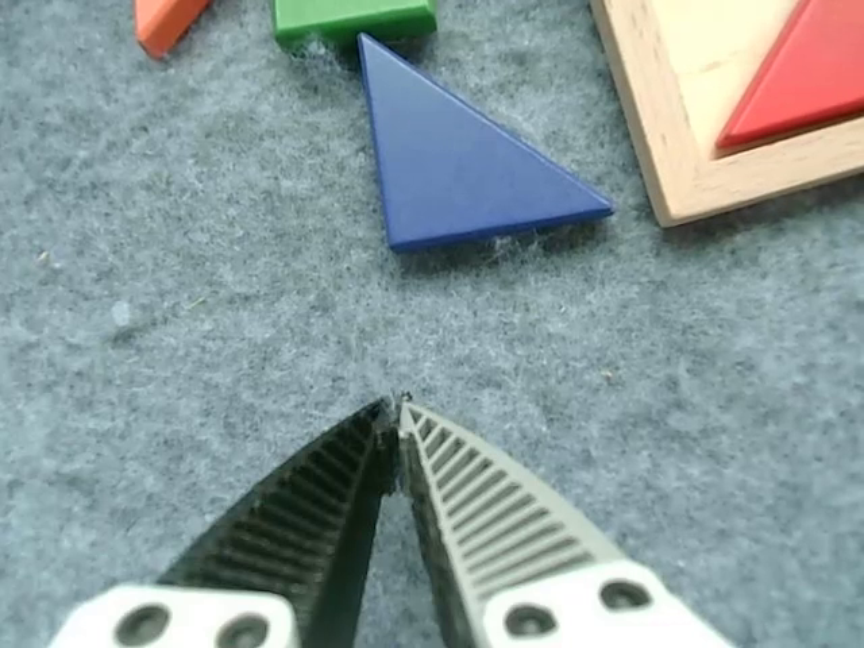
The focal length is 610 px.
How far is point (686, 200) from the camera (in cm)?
12.2
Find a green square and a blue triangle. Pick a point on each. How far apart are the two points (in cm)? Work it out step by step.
Green square: at (338, 20), depth ≈ 13.0 cm
Blue triangle: at (461, 181), depth ≈ 12.6 cm
Offset in the image plane ≈ 4.4 cm
Depth offset = 13.0 − 12.6 = 0.4 cm
Straight-line distance = √(offset in the image plane² + depth offset²) = √(4.4² + 0.4²) = 4.4 cm
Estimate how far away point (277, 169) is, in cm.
14.0
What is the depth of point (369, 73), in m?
0.129
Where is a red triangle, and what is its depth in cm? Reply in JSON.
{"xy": [807, 81], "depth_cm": 12.0}
